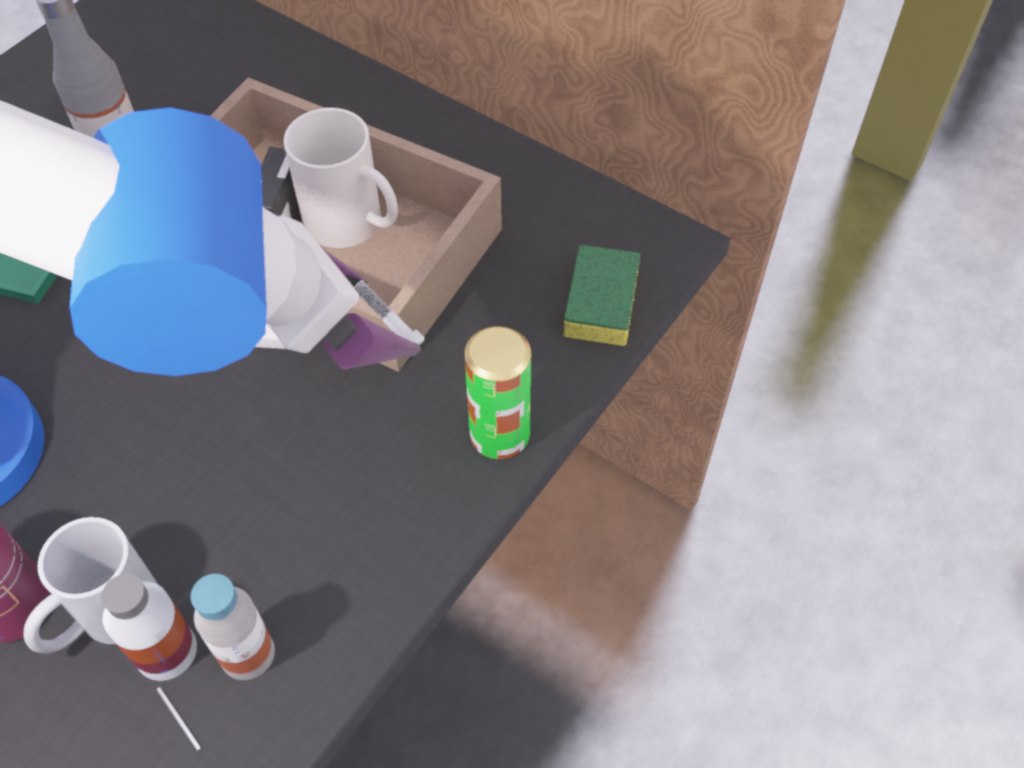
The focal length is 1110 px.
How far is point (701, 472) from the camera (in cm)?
170.5
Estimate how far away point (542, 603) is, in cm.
172.2
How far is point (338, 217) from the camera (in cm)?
107.9
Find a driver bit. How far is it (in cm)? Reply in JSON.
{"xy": [179, 719], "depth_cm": 85.4}
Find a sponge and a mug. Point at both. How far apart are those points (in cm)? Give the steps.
Sponge: pixel (601, 295), depth ≈ 104.6 cm
Mug: pixel (339, 188), depth ≈ 104.7 cm
Offset in the image plane ≈ 26.8 cm
Depth offset = 104.7 - 104.6 = 0.1 cm
Straight-line distance = √(offset in the image plane² + depth offset²) = √(26.8² + 0.1²) = 26.8 cm
